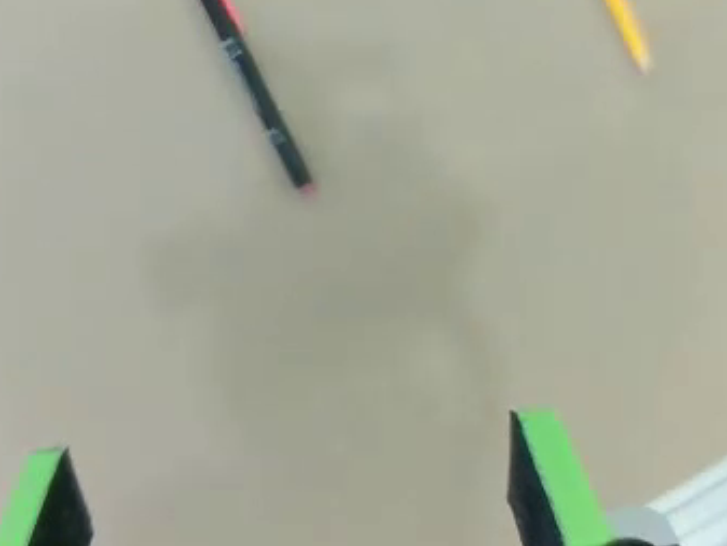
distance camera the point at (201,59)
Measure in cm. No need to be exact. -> 41 centimetres
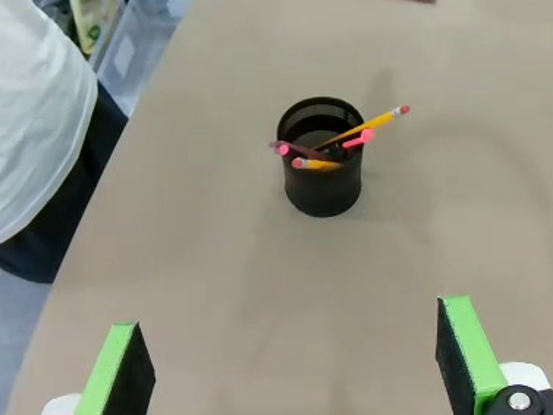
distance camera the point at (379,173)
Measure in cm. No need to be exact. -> 57 centimetres
